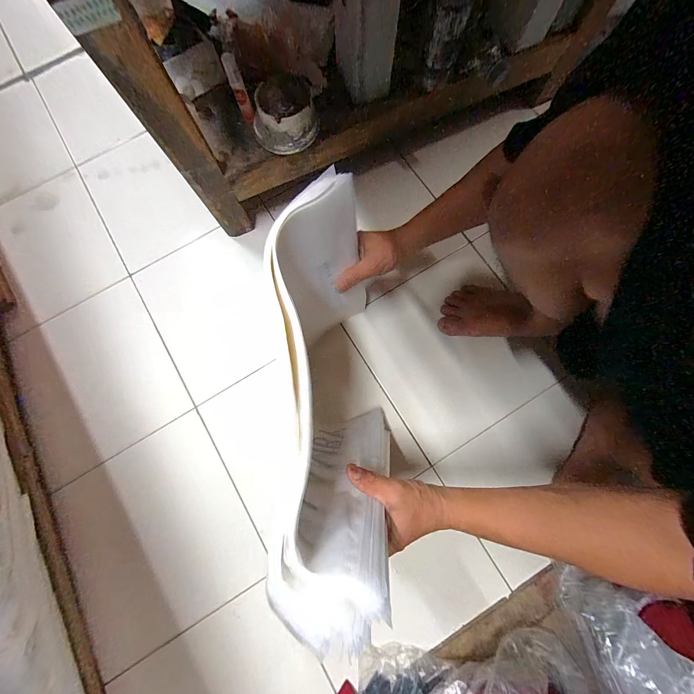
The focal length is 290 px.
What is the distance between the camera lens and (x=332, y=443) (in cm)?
43.3

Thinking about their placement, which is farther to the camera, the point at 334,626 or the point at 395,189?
the point at 395,189

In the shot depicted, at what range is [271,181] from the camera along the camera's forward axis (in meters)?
0.493

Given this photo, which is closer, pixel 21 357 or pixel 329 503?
pixel 329 503

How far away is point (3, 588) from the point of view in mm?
404

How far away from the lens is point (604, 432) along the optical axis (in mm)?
464

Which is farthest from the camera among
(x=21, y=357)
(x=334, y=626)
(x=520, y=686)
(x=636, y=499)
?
(x=21, y=357)

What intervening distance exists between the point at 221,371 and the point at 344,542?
405 millimetres

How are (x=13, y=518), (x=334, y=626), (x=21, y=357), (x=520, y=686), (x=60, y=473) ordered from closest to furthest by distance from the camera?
(x=334, y=626) → (x=520, y=686) → (x=13, y=518) → (x=60, y=473) → (x=21, y=357)

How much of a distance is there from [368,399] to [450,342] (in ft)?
0.596

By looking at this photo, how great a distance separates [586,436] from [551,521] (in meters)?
0.293

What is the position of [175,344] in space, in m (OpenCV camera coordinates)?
(-0.329, -0.005, 0.558)

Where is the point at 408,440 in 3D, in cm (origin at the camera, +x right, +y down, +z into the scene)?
(10.7, 16.2, 50.4)

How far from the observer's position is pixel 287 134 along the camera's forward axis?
17.11 inches

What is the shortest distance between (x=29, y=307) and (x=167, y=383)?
35.6 cm

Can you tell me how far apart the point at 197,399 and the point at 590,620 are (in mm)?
685

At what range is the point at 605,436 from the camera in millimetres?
462

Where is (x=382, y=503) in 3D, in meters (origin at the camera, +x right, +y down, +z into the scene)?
(0.035, 0.156, 0.291)

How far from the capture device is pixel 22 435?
51.2 centimetres

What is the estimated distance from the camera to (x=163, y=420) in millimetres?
528

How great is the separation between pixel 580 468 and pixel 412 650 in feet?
1.243

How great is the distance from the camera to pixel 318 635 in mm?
199

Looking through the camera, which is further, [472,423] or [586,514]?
[472,423]
